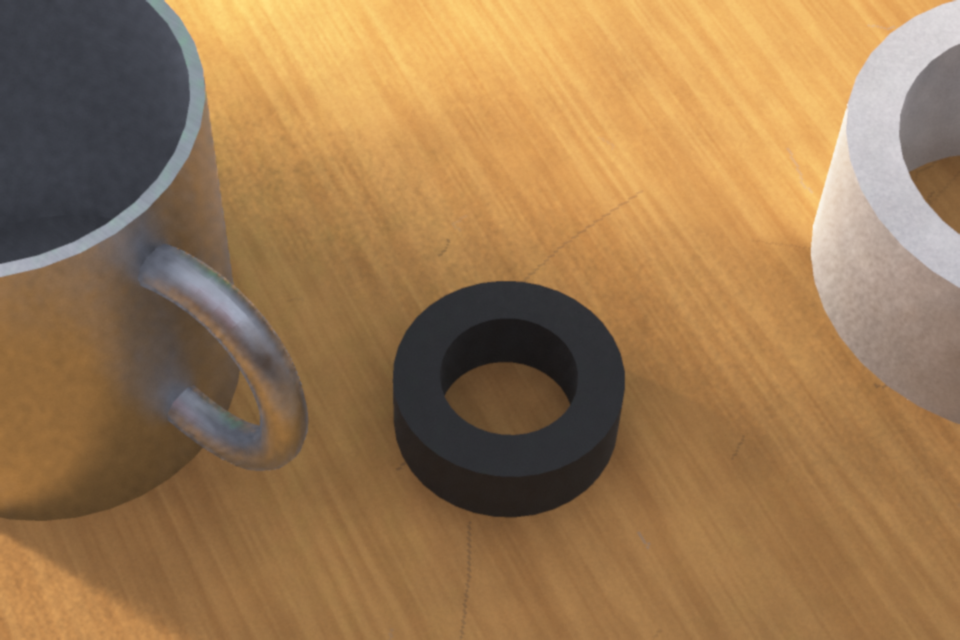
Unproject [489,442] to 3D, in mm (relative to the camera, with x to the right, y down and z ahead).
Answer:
(2, 28, 425)

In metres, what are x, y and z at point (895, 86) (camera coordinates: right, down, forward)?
(0.099, -0.056, 0.450)

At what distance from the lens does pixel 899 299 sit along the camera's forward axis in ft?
1.428

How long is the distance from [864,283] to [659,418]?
0.058 metres

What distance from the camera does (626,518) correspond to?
0.436 metres

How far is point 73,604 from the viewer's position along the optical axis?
1.380ft

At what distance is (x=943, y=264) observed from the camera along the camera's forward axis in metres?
0.420

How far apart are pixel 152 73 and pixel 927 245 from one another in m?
0.177

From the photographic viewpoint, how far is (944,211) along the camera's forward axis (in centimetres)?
49.0

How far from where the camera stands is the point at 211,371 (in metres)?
0.429

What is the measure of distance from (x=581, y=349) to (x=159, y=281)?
0.111 meters

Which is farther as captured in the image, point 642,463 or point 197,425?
point 642,463

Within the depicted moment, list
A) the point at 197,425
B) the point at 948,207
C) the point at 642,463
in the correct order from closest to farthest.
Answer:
the point at 197,425
the point at 642,463
the point at 948,207

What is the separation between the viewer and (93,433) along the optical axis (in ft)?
1.336

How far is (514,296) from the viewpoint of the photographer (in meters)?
0.448

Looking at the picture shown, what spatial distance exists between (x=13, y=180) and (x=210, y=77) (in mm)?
70

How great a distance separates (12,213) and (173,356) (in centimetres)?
9.0

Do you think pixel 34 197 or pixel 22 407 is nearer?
pixel 22 407

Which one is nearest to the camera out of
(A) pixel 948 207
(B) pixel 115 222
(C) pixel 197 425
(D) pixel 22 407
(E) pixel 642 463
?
(B) pixel 115 222

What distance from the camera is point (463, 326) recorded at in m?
0.443

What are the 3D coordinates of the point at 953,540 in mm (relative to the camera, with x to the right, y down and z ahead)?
(109, 51, 435)

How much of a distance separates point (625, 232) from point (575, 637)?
11.4 centimetres

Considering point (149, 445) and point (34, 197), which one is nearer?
point (149, 445)
